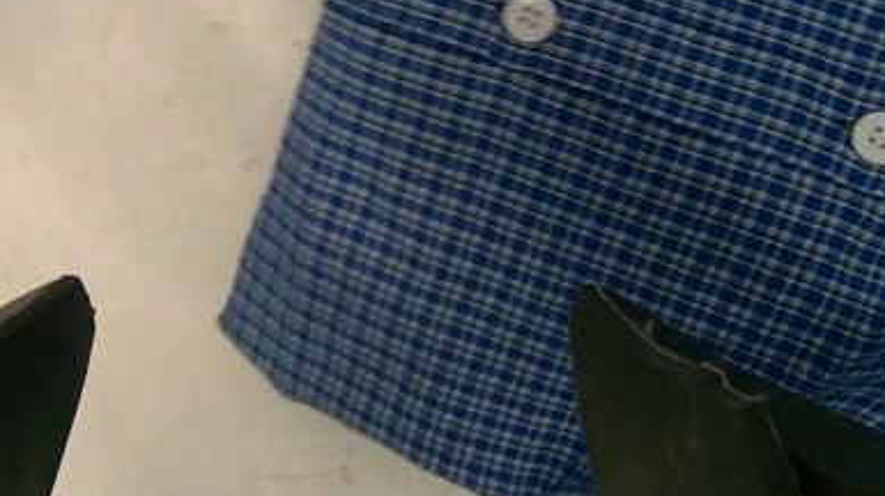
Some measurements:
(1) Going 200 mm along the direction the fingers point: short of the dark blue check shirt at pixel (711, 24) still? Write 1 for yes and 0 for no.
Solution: 0
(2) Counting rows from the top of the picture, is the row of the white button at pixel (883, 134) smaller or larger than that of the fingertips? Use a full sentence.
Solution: The row number is smaller for the white button at pixel (883, 134).
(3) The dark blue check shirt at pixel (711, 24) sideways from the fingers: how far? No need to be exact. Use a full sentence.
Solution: In the left-right direction, the dark blue check shirt at pixel (711, 24) is displaced from the claw by 9 cm to the right.
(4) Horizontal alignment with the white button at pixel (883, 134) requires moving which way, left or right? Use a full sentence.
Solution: Compared with the jaws, the white button at pixel (883, 134) is off to the right.
